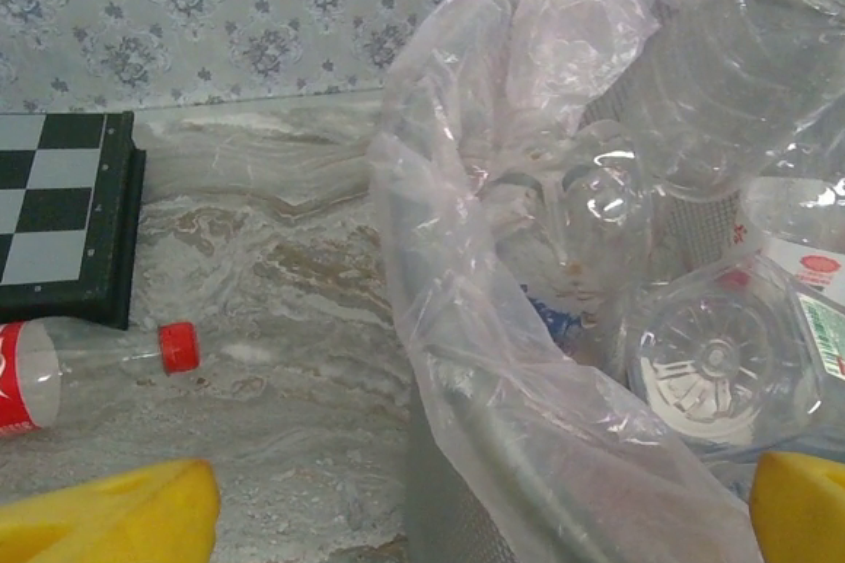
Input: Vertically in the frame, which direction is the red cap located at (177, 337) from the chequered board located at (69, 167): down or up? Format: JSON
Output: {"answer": "down"}
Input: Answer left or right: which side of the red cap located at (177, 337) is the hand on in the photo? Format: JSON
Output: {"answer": "right"}
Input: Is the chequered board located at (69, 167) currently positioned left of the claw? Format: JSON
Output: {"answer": true}
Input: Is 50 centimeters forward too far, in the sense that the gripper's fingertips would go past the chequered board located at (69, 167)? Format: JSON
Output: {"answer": true}
